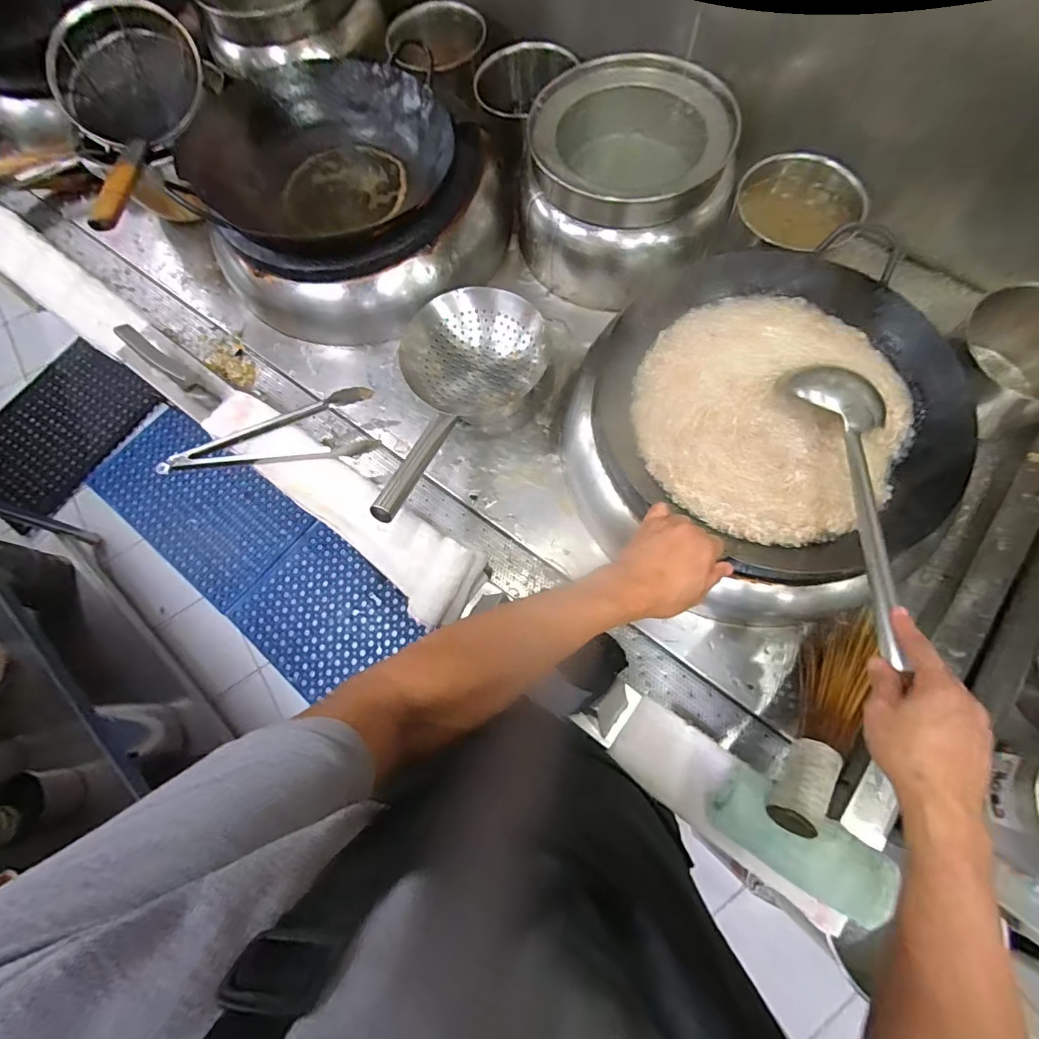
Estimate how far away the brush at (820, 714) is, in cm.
59.9
